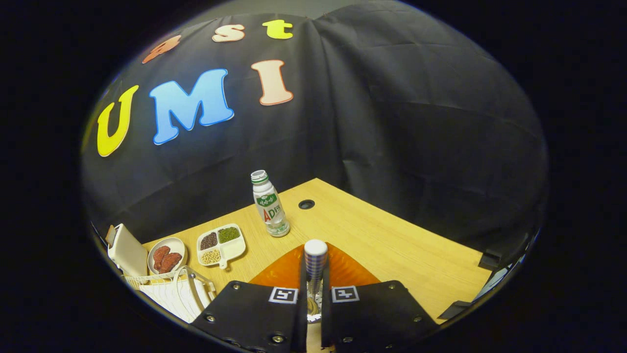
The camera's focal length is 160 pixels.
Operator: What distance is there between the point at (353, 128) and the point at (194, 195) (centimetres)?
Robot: 80.8
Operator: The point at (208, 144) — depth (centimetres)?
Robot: 50.8
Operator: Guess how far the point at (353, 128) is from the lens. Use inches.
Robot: 29.6
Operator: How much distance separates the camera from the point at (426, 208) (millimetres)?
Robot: 635
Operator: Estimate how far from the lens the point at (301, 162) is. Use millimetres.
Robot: 789
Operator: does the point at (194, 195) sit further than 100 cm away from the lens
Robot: no
